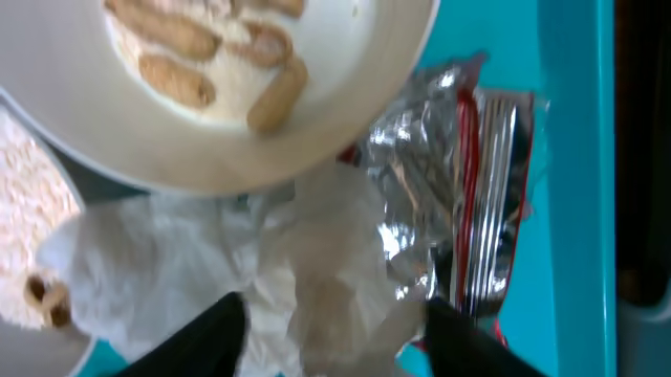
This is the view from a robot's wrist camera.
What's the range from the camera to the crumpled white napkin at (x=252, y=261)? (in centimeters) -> 11.1 cm.
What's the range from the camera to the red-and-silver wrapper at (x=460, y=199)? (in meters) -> 0.089 m.
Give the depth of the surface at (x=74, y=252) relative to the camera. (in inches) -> 3.4 in.
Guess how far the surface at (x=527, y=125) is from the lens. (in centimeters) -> 7.8 cm.
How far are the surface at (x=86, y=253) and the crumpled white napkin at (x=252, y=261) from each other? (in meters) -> 0.045 m.
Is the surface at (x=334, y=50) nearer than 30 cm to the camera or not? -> Yes.
